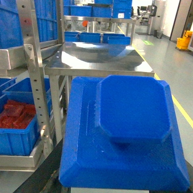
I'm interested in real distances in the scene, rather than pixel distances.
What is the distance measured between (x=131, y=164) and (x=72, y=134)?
0.080 feet

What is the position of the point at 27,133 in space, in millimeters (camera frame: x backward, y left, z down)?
(-828, 350, 193)

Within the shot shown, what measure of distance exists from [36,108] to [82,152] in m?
0.83

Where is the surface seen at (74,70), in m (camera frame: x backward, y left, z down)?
(-0.810, 0.110, -0.126)

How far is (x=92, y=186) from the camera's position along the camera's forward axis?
2.57 inches

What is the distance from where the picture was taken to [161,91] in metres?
0.07

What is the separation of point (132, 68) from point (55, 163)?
2.760 ft

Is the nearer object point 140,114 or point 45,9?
point 140,114

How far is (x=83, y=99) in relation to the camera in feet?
0.22

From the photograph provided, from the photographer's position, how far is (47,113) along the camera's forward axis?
87.6 cm

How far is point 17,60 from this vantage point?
2.057ft

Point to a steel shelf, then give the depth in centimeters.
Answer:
[33,72], 73.3 centimeters

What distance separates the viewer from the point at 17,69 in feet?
2.21

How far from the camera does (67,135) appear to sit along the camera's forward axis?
0.06 metres

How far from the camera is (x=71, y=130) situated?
62 millimetres

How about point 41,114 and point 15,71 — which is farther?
point 41,114

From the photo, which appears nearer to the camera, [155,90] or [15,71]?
[155,90]

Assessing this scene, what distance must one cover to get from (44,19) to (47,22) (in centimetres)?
5.6
